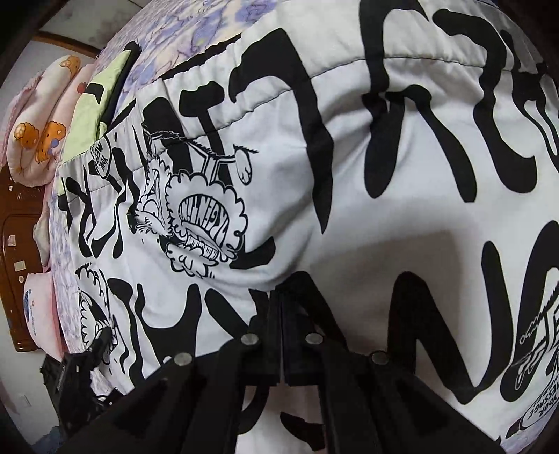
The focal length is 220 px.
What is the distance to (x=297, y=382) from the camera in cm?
6.7

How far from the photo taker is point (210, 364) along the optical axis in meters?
0.069

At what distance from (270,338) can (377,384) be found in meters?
0.047

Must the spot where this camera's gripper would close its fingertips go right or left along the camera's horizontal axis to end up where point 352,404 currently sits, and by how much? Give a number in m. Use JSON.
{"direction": "right", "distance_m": 0.020}

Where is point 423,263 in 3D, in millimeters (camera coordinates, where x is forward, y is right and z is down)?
(87, 70, 11)

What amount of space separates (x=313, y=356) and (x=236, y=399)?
0.035 meters

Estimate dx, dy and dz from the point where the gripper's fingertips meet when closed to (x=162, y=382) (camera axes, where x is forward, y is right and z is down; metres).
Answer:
(-0.075, -0.043, 0.013)

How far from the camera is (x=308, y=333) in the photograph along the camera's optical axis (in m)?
0.085

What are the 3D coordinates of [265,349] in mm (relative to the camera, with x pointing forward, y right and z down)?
(78, -6, 43)

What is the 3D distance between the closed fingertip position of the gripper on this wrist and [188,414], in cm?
9.0

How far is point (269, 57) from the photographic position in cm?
9.9

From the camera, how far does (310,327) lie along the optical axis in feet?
0.296

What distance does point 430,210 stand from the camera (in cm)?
8.6

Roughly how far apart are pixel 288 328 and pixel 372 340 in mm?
46

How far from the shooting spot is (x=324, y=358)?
68 millimetres

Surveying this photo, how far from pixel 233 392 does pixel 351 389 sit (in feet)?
0.119

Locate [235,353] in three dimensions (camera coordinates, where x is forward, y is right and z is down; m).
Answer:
(0.072, -0.017, 0.042)

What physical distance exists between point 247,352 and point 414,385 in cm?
6.3

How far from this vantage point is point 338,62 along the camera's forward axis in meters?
0.085

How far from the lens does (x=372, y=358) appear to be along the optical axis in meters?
0.065
